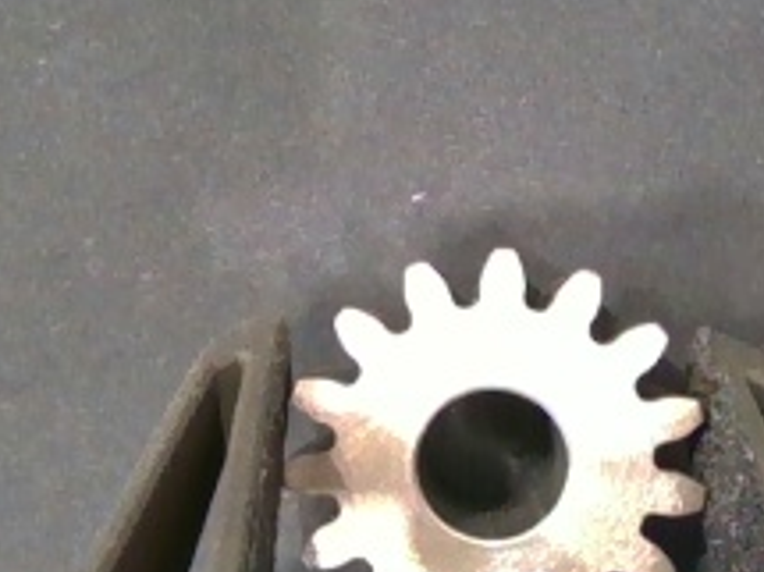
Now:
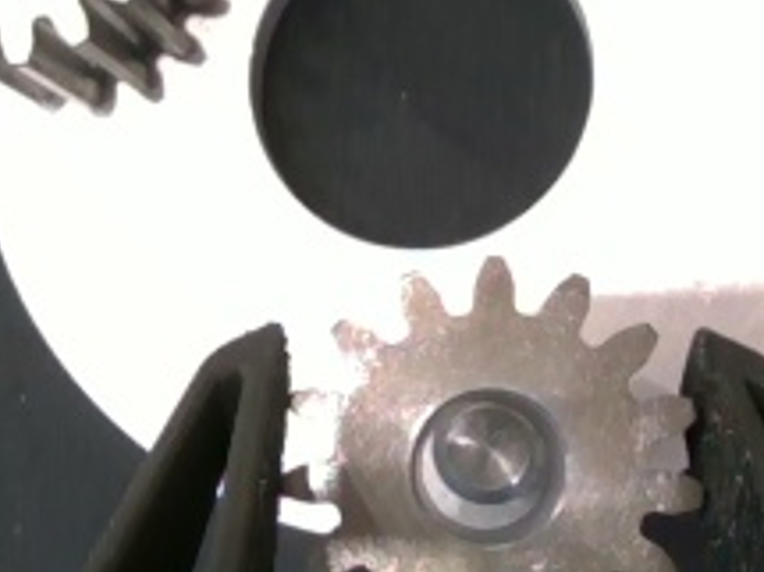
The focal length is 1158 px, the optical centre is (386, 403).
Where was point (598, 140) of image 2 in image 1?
out of view
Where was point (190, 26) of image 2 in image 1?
out of view
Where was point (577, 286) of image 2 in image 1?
moved
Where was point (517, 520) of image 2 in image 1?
moved
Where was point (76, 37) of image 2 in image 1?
out of view
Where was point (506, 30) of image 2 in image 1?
out of view
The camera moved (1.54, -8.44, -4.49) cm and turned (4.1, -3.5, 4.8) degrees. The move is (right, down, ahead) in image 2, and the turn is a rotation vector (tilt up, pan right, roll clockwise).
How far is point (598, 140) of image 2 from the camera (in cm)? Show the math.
Match in image 1: out of view, so can't triangulate
Estimated depth ≈ 17.1 cm
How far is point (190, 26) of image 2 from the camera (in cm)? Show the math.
Match in image 1: out of view, so can't triangulate
Estimated depth ≈ 17.5 cm
